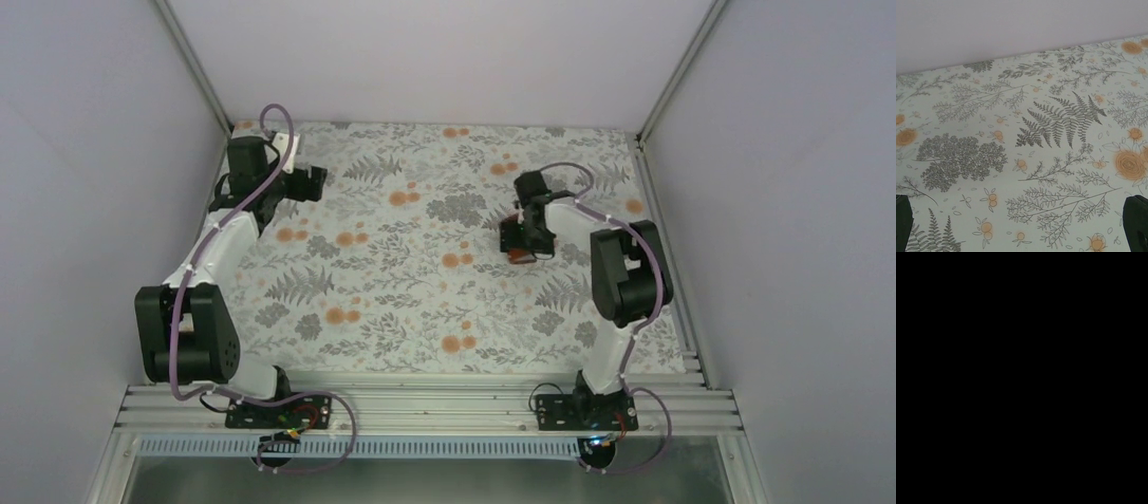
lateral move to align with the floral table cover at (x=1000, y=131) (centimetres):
left 2.5
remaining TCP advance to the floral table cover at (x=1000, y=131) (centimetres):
24.0
